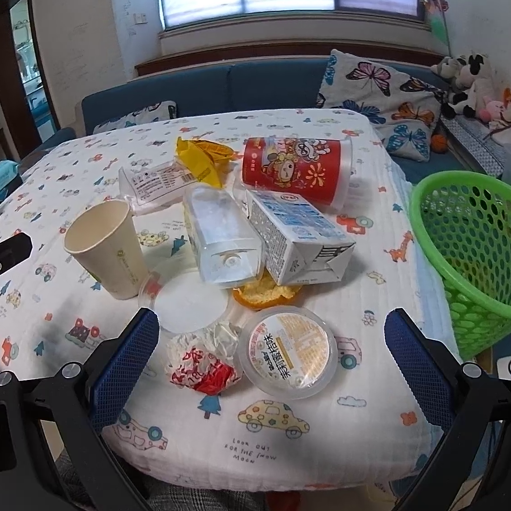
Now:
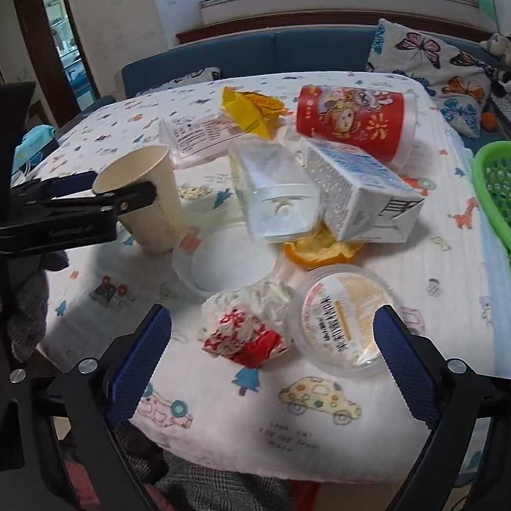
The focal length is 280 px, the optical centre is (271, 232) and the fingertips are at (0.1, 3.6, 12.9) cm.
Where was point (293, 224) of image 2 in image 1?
[239, 272]
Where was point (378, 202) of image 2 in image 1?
[311, 251]
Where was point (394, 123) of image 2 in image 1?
[330, 171]
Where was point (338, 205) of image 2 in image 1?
[276, 255]
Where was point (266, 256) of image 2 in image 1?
[219, 299]
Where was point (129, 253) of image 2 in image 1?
[98, 298]
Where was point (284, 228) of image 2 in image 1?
[232, 275]
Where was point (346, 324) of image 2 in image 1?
[287, 355]
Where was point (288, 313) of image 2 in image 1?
[237, 349]
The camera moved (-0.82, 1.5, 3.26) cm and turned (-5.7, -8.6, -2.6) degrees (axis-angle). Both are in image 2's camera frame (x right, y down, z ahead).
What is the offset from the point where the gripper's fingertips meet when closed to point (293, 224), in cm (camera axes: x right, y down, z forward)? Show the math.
Match in image 1: (239, 272)
Lens distortion: small
Without the rotation = (239, 272) rotated by (5.7, 8.6, 2.6) degrees = (280, 243)
Parallax in y = 243 - 224 = 19 px
Pixels from centre = 243 - 232 = 11 px
Depth = (focal length * move down - pixels from centre * move ahead) / parallax = (280 * 1.5 - 11 * 3.26) / 19 = (420 - 35.86) / 19 = 384.14 / 19 = 20.2 cm
Right of the camera = (x - centre x) * depth / focal length = (293 - 271) * 20.2 / 280 = 1.6 cm
Down from the camera = (y - centre y) * depth / focal length = (224 - 232) * 20.2 / 280 = -0.6 cm
Offset = (right, down, depth) - fingertips = (1.6, -0.6, 20.2) - (0.1, 3.6, 12.9) = (1.5, -4.2, 7.3) cm
Would closing now pinch that exact spot? no
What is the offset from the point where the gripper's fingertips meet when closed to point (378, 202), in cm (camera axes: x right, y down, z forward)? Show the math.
Match in image 1: (311, 251)
Lens distortion: too large to triangulate
Estimated depth ~ 16.9 cm
Right of the camera ~ 6.8 cm
Down from the camera ~ -1.9 cm
Offset = (right, down, depth) - fingertips = (6.8, -1.9, 16.9) - (0.1, 3.6, 12.9) = (6.7, -5.5, 4.0) cm
Would closing now pinch that exact spot? no
